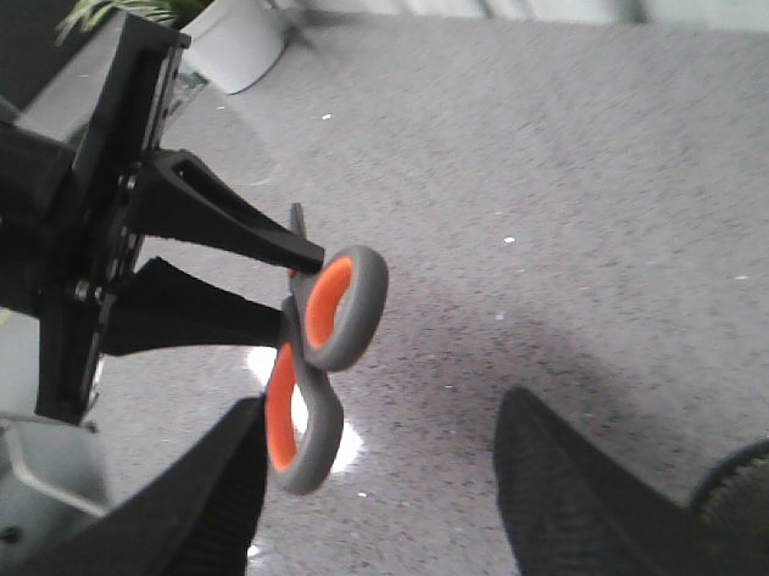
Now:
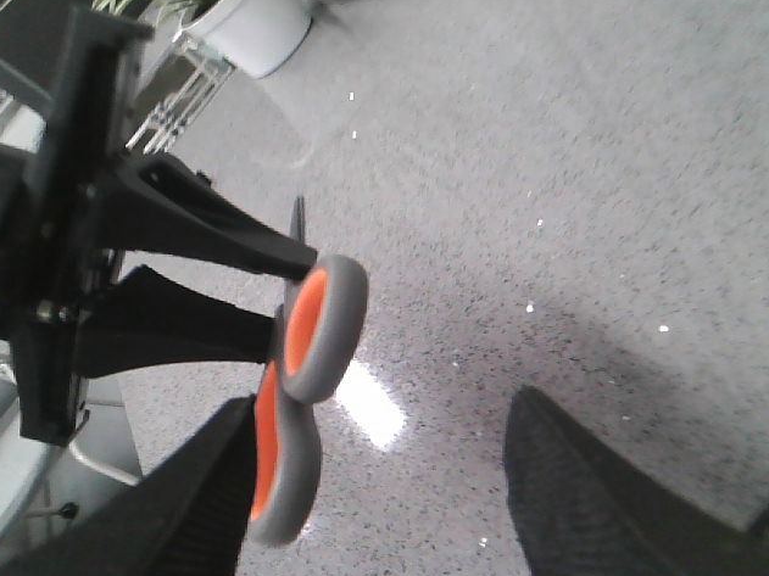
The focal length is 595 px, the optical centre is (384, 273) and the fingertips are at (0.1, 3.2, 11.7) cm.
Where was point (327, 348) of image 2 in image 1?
[356, 322]
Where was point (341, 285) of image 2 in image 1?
[368, 270]
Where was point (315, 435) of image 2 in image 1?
[336, 401]
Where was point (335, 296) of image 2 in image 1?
[363, 279]
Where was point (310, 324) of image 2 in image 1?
[332, 305]
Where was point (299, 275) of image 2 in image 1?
[310, 268]
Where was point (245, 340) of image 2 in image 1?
[255, 328]
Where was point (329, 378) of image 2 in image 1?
[356, 349]
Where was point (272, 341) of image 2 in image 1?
[282, 328]
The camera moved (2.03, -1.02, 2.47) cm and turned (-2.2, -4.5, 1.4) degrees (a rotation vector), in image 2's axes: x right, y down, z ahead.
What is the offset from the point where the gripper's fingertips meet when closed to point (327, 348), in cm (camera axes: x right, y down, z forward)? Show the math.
Same point in image 1: (356, 322)
Lens distortion: small
With the camera's turn undone = (356, 322) rotated by (2.2, 4.5, -1.4) degrees = (404, 299)
Shift in x = 404 - 327 = 77 px
Pixels from centre = 404 - 384 = 20 px
Depth = (focal length * move right - pixels from centre * move ahead) / shift = (595 * 2.03 - 20 * 2.47) / 77 = (1207.85 - 49.4) / 77 = 1158.45 / 77 = 15.0 cm
Right of the camera = (x - centre x) * depth / focal length = (327 - 384) * 15.0 / 595 = -1.4 cm
Down from the camera = (y - centre y) * depth / focal length = (348 - 273) * 15.0 / 595 = 1.9 cm
Offset = (right, down, depth) - fingertips = (-1.4, 1.9, 15.0) - (0.1, 3.2, 11.7) = (-1.5, -1.3, 3.3) cm
Is that point where the fingertips would close? no
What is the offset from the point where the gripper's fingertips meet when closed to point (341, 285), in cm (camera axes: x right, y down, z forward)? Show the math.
Same point in image 1: (368, 270)
Lens distortion: small
With the camera's turn undone = (368, 270) rotated by (2.2, 4.5, -1.4) degrees = (414, 247)
Shift in x = 414 - 341 = 73 px
Pixels from centre = 414 - 384 = 30 px
Depth = (focal length * move right - pixels from centre * move ahead) / shift = (595 * 2.03 - 30 * 2.47) / 73 = (1207.85 - 74.1) / 73 = 1133.75 / 73 = 15.5 cm
Right of the camera = (x - centre x) * depth / focal length = (341 - 384) * 15.5 / 595 = -1.1 cm
Down from the camera = (y - centre y) * depth / focal length = (285 - 273) * 15.5 / 595 = 0.3 cm
Offset = (right, down, depth) - fingertips = (-1.1, 0.3, 15.5) - (0.1, 3.2, 11.7) = (-1.2, -2.9, 3.8) cm
Is that point where the fingertips would close? no
